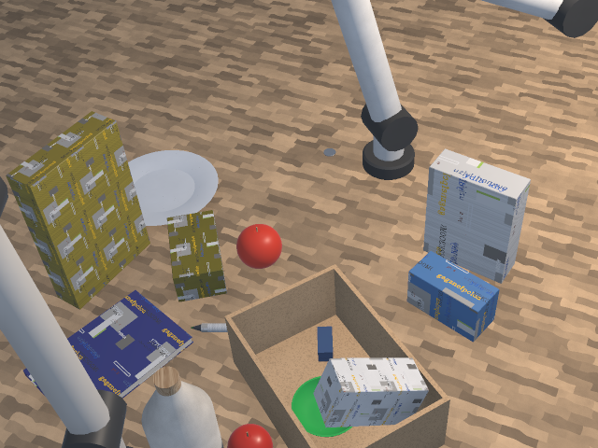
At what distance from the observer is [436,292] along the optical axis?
128.1cm

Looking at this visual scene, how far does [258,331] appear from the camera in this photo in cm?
126.1

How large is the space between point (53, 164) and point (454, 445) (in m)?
0.744

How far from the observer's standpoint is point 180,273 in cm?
135.3

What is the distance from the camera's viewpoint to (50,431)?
1.218 m

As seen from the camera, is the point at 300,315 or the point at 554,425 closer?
the point at 554,425

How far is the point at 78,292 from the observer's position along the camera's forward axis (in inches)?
53.92

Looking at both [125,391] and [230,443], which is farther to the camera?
[125,391]

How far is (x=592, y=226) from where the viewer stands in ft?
4.789

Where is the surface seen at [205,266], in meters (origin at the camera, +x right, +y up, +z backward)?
(-0.163, -0.074, -1.360)

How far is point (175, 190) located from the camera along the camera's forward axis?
1598 millimetres

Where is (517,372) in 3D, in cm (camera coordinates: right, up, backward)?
(34.5, -23.6, -124.2)

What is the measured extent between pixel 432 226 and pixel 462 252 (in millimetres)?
71

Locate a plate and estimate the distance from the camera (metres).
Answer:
(172, 184), 1.613 metres

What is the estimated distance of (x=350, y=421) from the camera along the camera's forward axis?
1.082 meters

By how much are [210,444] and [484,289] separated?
53.3 centimetres

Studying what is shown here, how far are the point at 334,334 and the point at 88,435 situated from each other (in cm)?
46.5

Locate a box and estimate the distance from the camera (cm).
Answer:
(81, 207), 130.0 cm
